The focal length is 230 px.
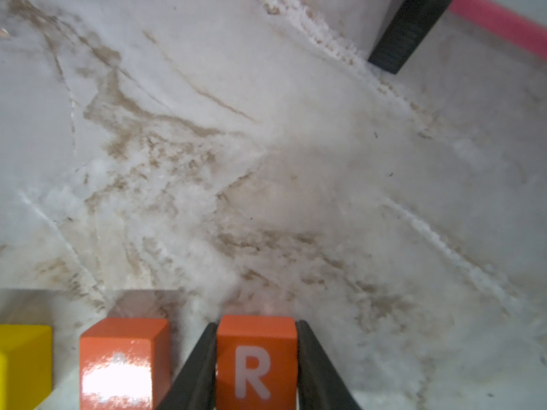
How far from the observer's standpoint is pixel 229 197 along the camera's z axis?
9.8cm

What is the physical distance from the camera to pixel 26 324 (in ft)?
0.309

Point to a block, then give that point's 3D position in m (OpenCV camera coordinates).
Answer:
(122, 355), at (-0.056, 0.052, 0.081)

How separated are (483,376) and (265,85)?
0.144m

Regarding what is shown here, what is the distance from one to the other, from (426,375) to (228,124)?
128mm

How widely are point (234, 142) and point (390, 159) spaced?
6.6 centimetres

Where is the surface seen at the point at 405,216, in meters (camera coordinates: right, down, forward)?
(0.055, 0.005, 0.100)

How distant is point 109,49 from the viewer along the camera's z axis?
0.096m

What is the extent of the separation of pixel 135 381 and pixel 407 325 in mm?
109

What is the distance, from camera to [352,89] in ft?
0.327

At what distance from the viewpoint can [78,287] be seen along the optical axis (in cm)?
9.5

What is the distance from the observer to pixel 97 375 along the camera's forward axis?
0.266 feet

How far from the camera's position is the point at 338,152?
0.326 ft

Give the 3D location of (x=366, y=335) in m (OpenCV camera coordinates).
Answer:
(0.038, 0.051, 0.100)

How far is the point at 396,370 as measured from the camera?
0.100m
